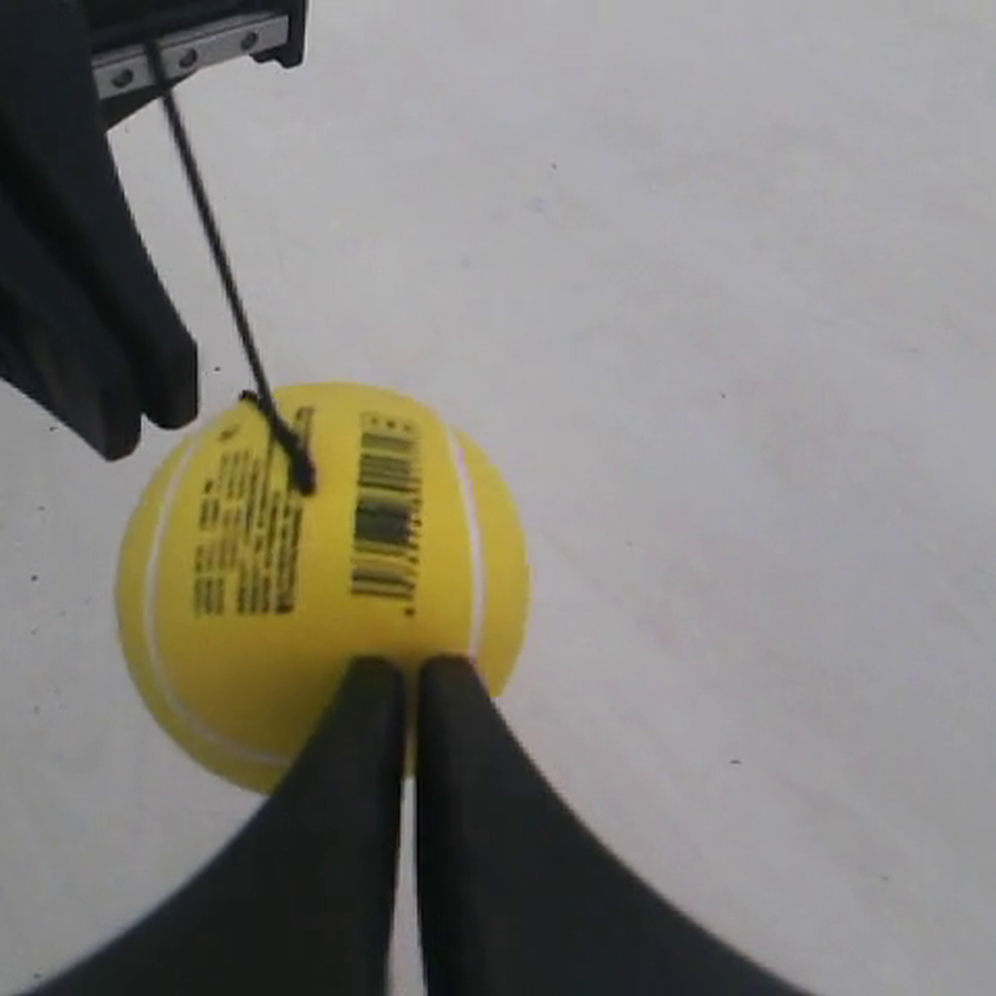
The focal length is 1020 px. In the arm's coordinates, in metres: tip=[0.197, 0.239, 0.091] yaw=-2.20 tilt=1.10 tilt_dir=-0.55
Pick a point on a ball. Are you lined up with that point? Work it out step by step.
Ball: pixel (320, 571)
Where the gripper would land if lowered straight down: (485, 987)
Error right in the picture ≈ -0.010 m
Error up in the picture ≈ 0.012 m
Picture right, in the arm's axes = (cos(yaw), sin(yaw)) = (cos(-2.20), sin(-2.20)) = (-0.589, -0.808)
Picture up, in the arm's axes = (-sin(yaw), cos(yaw)) = (0.808, -0.589)
Move = error right · picture right + error up · picture up = -0.010 · (-0.589, -0.808) + 0.012 · (0.808, -0.589) = (0.016, 0.001) m
Target = tip + move = (0.197, 0.239) + (0.016, 0.001) = (0.213, 0.240) m
Distance to move = √(0.016² + 0.001²) = 0.016 m
Lined up (within 0.02 m)? 0.016 < 0.02, so yes
